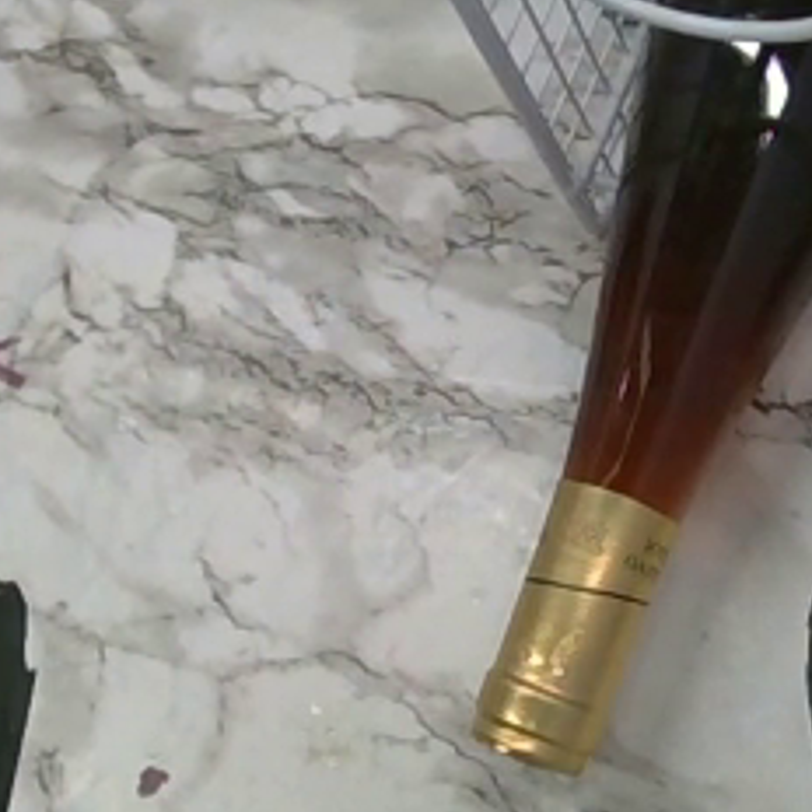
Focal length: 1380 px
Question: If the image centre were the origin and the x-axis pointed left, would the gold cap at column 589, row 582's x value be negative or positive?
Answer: negative

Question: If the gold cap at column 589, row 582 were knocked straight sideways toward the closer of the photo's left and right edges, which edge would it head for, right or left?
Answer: right

